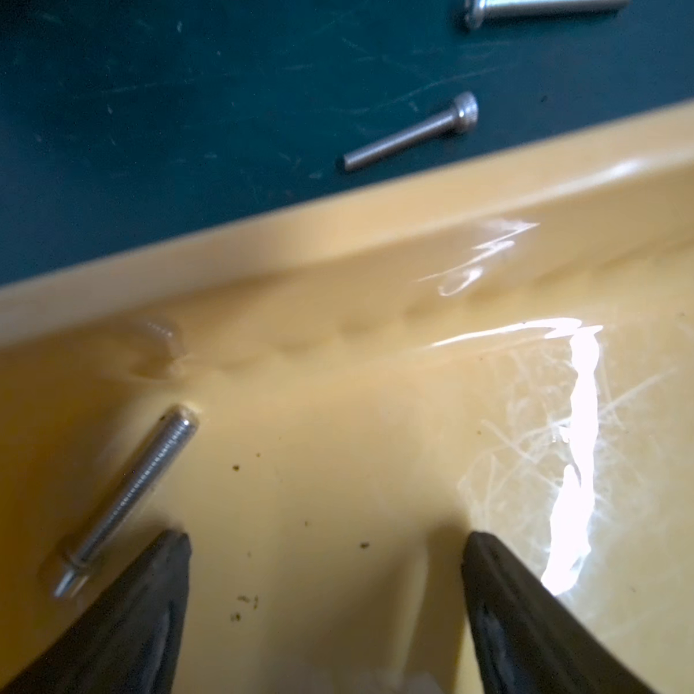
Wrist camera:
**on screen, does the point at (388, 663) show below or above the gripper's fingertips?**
Below.

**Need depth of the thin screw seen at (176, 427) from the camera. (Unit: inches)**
About 3.7 inches.

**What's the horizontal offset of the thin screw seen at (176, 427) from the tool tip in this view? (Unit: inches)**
1.4 inches to the left.

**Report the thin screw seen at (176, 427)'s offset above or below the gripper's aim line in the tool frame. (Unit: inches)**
1.1 inches up.

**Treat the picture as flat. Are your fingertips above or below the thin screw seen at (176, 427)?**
Below.

